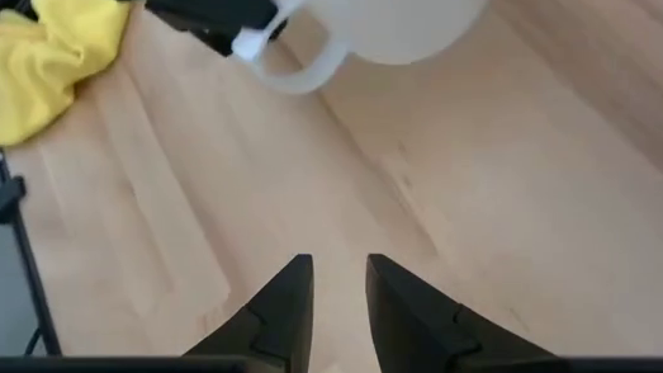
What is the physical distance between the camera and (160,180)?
0.348m

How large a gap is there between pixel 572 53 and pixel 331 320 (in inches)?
8.30

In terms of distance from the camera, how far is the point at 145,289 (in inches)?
13.14

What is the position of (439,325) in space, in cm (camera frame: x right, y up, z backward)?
(1.8, -2.3, -6.9)

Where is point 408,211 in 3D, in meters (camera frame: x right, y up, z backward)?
(0.048, -0.016, -0.259)

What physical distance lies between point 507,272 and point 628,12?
0.153 meters

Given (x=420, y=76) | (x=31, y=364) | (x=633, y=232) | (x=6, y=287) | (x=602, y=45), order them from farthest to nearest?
(x=6, y=287) > (x=420, y=76) > (x=602, y=45) > (x=633, y=232) > (x=31, y=364)

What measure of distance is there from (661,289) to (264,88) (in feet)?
0.889

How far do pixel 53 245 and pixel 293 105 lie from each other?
28.9 centimetres

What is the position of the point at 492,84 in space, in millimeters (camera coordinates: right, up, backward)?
(95, 61, -252)

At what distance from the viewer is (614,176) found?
219 mm

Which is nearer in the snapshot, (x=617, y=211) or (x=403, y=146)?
(x=617, y=211)

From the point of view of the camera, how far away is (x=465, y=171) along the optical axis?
249 mm

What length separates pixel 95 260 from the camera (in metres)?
0.364

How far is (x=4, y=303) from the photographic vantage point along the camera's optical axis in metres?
0.409

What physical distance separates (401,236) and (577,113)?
0.386 ft

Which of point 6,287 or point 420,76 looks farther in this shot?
point 6,287

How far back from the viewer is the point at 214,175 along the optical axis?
0.325 m

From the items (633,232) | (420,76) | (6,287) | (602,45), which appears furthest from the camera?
(6,287)

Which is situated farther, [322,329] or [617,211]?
[322,329]

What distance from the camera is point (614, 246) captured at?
8.42 inches

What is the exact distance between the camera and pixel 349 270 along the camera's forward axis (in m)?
0.266

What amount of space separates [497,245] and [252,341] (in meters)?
0.204
